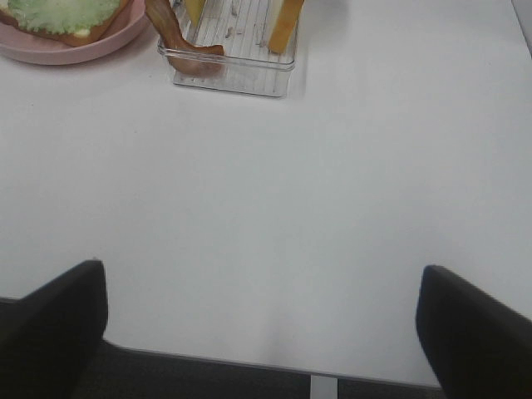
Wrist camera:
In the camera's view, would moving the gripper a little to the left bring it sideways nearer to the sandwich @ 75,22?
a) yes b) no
a
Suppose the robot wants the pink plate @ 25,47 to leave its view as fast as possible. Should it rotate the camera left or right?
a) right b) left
a
